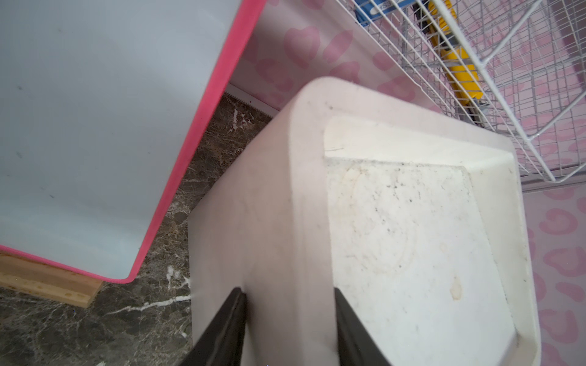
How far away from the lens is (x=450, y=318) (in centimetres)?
13.7

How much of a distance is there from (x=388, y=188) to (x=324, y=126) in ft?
0.27

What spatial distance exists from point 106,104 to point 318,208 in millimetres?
91

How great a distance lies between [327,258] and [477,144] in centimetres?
14.9

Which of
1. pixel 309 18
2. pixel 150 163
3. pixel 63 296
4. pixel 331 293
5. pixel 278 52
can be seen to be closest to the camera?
pixel 331 293

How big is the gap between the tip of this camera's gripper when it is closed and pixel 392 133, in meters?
0.09

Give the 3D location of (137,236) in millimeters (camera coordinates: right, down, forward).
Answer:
(-102, 35, 141)

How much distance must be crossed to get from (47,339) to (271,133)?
0.31 meters

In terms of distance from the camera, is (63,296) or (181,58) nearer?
(181,58)

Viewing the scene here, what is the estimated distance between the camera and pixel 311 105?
70 mm

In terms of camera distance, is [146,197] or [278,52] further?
[278,52]

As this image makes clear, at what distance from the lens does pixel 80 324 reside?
216mm

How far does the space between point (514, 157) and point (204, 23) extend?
0.25m

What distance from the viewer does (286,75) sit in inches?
13.96

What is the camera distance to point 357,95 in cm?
8.2

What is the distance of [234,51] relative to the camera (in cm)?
6.6

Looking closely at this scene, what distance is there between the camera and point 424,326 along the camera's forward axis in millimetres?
123

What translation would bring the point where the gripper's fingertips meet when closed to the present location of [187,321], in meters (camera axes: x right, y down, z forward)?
(-0.127, 0.117, 0.168)

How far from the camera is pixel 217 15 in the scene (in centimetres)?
6.1

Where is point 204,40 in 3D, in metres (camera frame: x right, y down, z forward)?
(-0.026, -0.042, 0.065)

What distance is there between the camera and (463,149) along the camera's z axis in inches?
5.68

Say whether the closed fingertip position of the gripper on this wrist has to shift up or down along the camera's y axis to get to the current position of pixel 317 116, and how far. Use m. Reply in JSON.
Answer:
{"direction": "up", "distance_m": 0.072}

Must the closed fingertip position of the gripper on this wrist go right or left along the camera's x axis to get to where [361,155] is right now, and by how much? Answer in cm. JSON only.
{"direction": "right", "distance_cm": 4.4}

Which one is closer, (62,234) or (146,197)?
(146,197)

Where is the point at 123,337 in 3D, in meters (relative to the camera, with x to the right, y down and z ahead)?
(-0.183, 0.164, 0.231)

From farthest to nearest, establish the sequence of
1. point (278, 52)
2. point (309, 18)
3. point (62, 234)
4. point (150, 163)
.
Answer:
1. point (278, 52)
2. point (309, 18)
3. point (62, 234)
4. point (150, 163)
